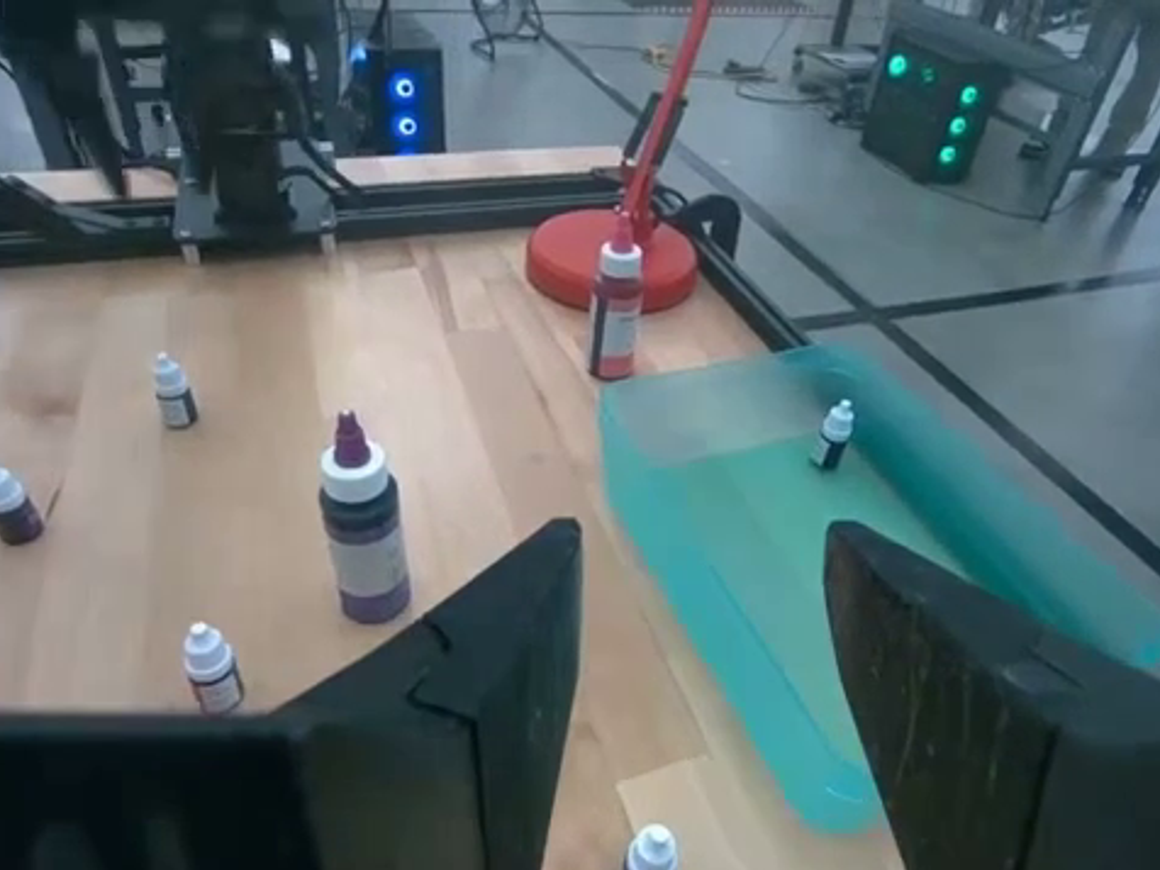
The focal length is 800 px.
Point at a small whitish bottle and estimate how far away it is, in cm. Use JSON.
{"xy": [208, 654], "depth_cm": 33.0}
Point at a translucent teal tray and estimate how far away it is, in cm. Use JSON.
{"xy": [722, 498], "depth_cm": 48.9}
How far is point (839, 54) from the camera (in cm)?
418.8
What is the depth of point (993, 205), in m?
3.13
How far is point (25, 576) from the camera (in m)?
0.40
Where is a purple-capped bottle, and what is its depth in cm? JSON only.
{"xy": [361, 498], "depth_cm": 34.4}
